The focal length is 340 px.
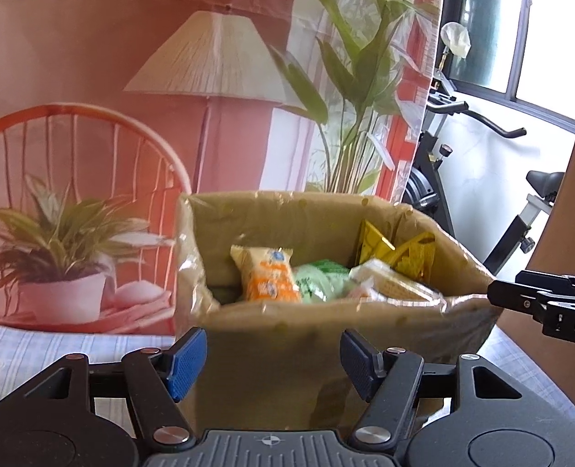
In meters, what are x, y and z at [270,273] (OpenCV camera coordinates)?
(-0.014, 0.033, 0.283)

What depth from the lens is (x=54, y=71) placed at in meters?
0.296

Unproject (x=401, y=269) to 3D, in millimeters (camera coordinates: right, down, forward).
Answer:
(124, 38, 354)

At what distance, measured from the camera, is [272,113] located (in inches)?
19.52

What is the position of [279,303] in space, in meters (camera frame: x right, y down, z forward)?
(-0.005, 0.042, 0.203)

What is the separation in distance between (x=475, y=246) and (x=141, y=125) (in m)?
1.417

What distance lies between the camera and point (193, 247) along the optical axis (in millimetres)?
250

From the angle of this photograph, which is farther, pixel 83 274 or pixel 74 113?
pixel 83 274

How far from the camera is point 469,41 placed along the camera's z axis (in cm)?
139.3

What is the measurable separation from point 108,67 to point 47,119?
3.76 inches

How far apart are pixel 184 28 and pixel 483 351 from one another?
689 millimetres

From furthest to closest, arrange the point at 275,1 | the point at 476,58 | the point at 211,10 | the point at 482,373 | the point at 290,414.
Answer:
the point at 476,58 > the point at 275,1 > the point at 211,10 > the point at 290,414 > the point at 482,373

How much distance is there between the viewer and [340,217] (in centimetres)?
41.4

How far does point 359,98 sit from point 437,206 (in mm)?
889

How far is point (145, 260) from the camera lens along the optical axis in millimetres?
492

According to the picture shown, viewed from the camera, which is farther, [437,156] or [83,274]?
[437,156]

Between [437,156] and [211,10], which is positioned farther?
[437,156]

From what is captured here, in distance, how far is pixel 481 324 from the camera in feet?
0.901

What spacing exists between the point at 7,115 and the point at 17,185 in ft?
0.302

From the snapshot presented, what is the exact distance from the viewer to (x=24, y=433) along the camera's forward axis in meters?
0.045

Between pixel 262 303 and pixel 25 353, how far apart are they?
385 millimetres

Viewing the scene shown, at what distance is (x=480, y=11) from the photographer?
4.463ft

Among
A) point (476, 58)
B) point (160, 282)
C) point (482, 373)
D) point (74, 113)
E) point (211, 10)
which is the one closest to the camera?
point (482, 373)
